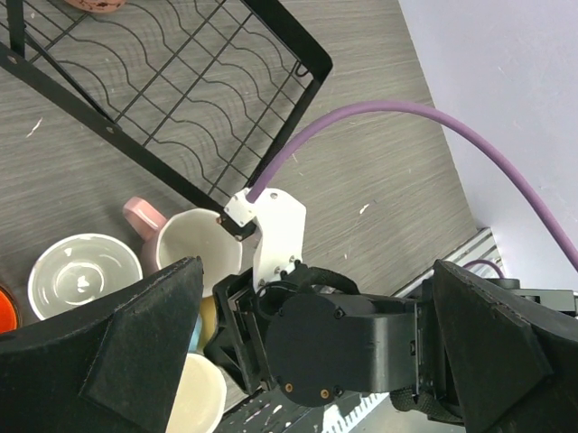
Would a gripper nudging the dish rack seen at column 189, row 77 straight to the image's vertical midline push it left or right?
right
If this photo were placed immediately to the right of another photo, would the dish rack seen at column 189, row 77 be closer to the join than to this photo's outer edge?
yes
